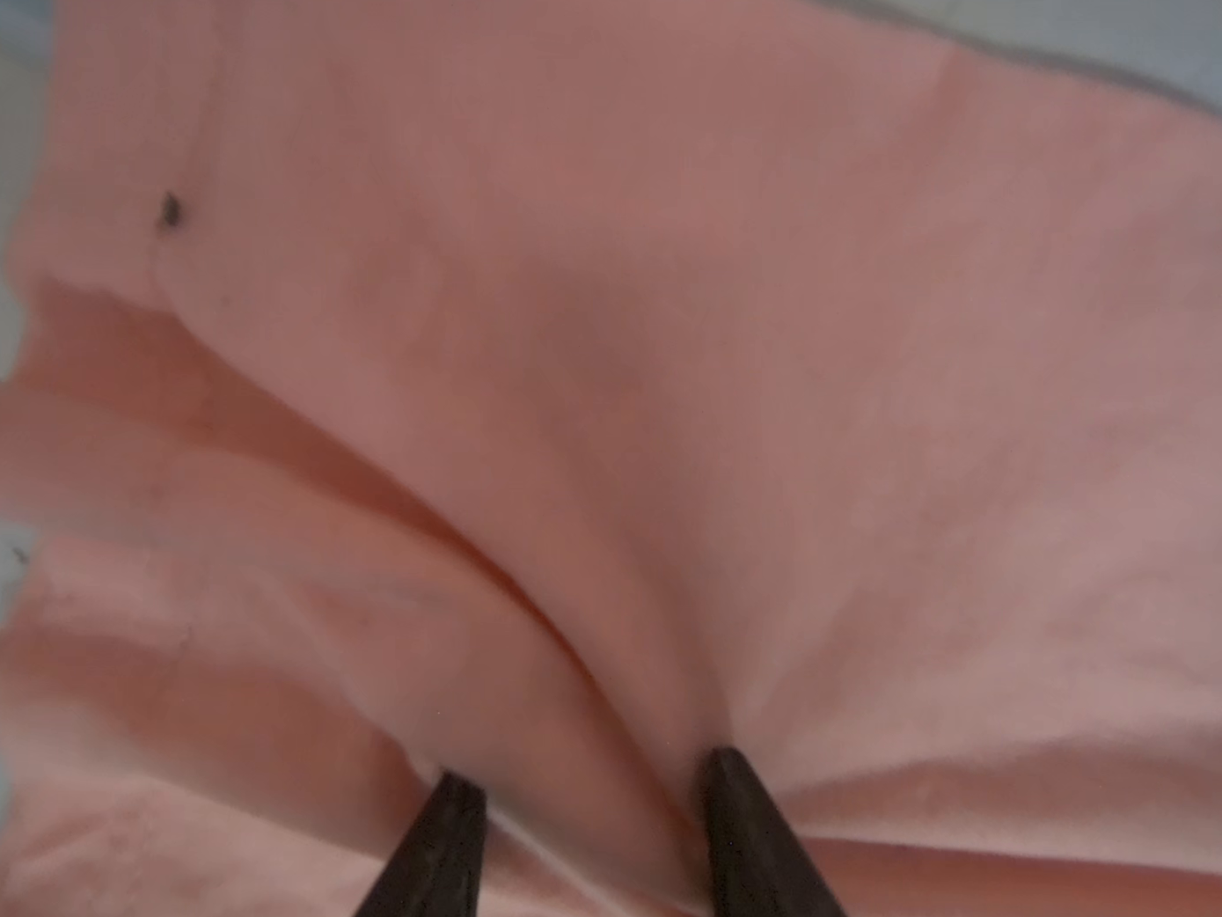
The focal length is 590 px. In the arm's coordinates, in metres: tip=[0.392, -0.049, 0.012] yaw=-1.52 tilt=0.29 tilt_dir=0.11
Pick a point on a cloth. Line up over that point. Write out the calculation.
Cloth: pixel (683, 365)
Going straight down, the gripper lands at: (596, 797)
Gap right in the image ≈ 0.012 m
Gap up in the image ≈ 0.063 m
Image right, in the arm's axes = (cos(yaw), sin(yaw)) = (cos(-1.52), sin(-1.52)) = (0.051, -0.999)
Image up, in the arm's axes = (-sin(yaw), cos(yaw)) = (0.999, 0.051)
Move = gap right · image right + gap up · image up = 0.012 · (0.051, -0.999) + 0.063 · (0.999, 0.051) = (0.064, -0.009) m
New position = tip + move = (0.392, -0.049) + (0.064, -0.009) = (0.456, -0.058) m
Distance to move = √(0.064² + (-0.009)²) = 0.065 m
Lined up before moving (within 0.02 m)? 0.065 ≥ 0.02, so no
